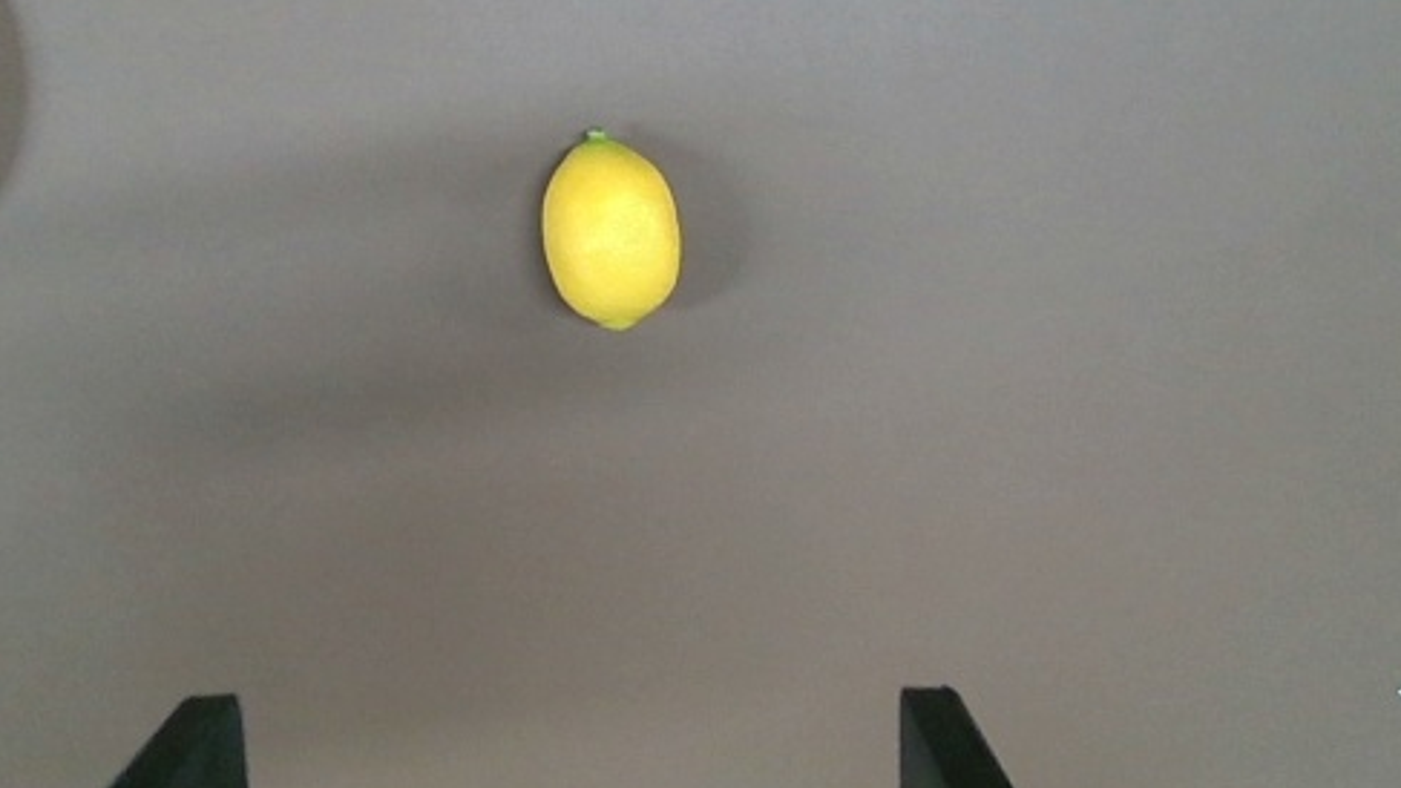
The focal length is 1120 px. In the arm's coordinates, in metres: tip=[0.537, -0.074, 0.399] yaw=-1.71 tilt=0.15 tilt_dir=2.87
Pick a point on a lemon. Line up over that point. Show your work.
Lemon: pixel (608, 234)
Going straight down, the gripper lands at: (631, 234)
Gap right in the image ≈ -0.010 m
Gap up in the image ≈ 0.001 m
Image right, in the arm's axes = (cos(yaw), sin(yaw)) = (cos(-1.71), sin(-1.71)) = (-0.139, -0.990)
Image up, in the arm's axes = (-sin(yaw), cos(yaw)) = (0.990, -0.139)
Move = gap right · image right + gap up · image up = -0.010 · (-0.139, -0.990) + 0.001 · (0.990, -0.139) = (0.002, 0.010) m
New position = tip + move = (0.537, -0.074) + (0.002, 0.010) = (0.539, -0.064) m
Distance to move = √(0.002² + 0.010²) = 0.010 m
Lined up to begin with (within 0.02 m)? 0.010 < 0.02, so yes
